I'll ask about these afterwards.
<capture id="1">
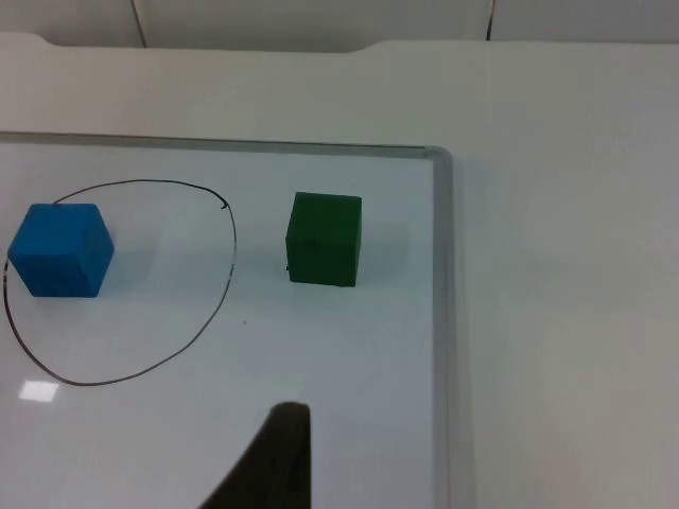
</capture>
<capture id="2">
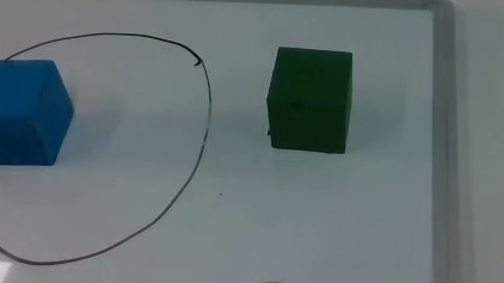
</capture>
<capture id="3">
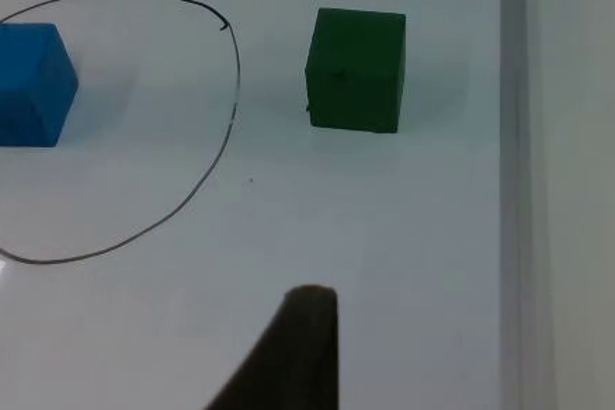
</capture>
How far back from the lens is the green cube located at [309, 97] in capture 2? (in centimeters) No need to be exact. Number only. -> 45
